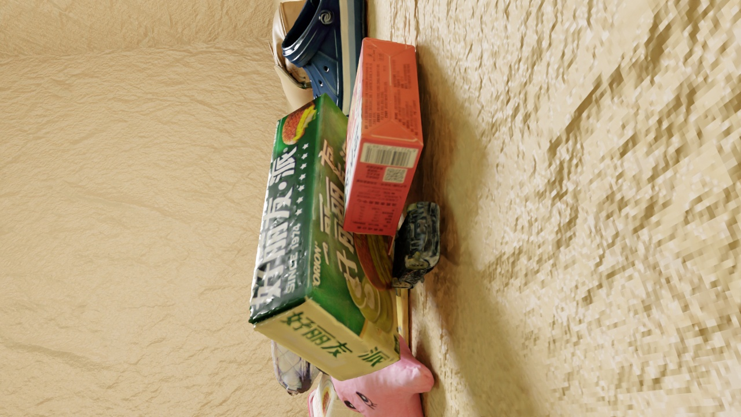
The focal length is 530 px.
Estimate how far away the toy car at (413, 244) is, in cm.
41.4
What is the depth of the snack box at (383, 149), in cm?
41.9
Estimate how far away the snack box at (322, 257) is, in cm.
46.8
